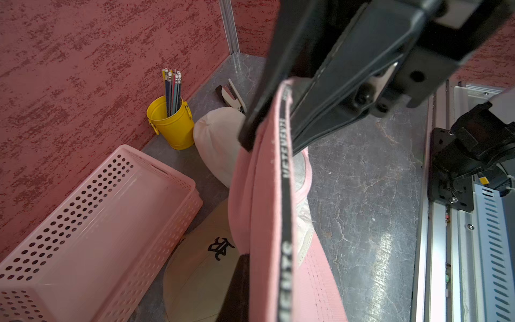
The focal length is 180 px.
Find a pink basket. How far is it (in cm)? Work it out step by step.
Position in the image: (79, 273)
Edges: (55, 209), (142, 296)
Span in the image = sqrt((142 - 55)**2 + (296 - 209)**2) = 123 px
Real span ~ 25.9 cm
Depth = focal length * real span / span in the image = 180 * 25.9 / 123 = 37.9 cm
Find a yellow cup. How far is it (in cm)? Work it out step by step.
Position in the image: (174, 126)
Edges: (154, 130), (191, 114)
Span in the image = sqrt((191 - 154)**2 + (130 - 114)**2) = 40 px
Real span ~ 10.5 cm
Depth = focal length * real span / span in the image = 180 * 10.5 / 40 = 47.2 cm
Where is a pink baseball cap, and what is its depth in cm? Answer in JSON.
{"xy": [283, 290], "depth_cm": 4.3}
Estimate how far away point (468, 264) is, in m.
0.32
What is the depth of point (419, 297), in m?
0.31
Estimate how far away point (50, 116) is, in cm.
37.8
